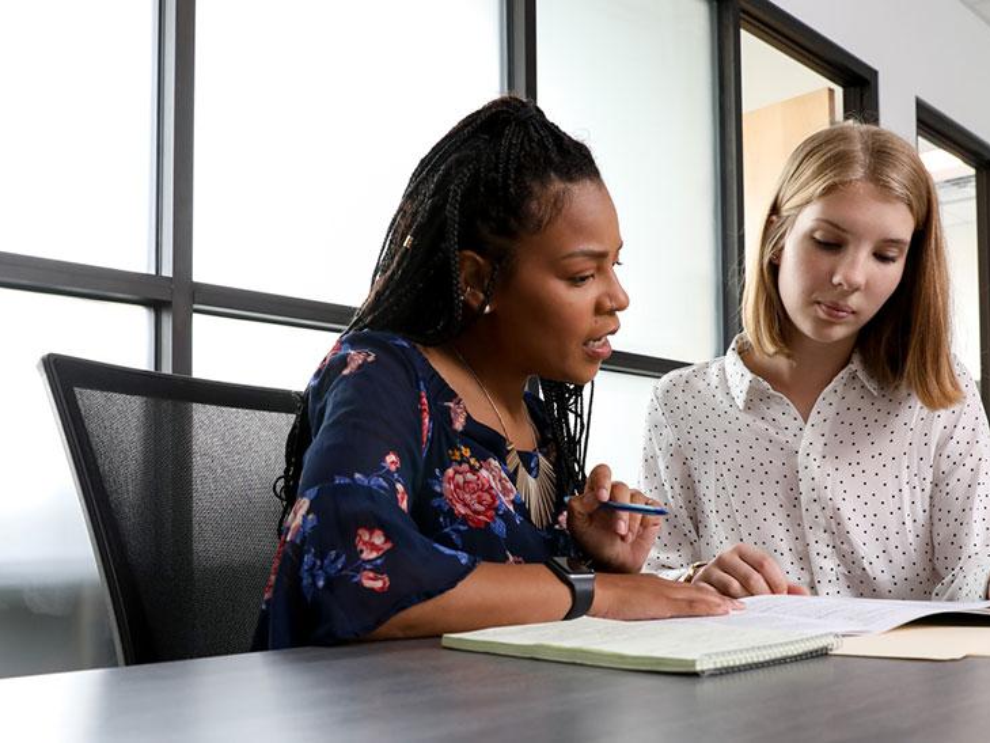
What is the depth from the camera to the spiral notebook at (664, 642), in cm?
68.5
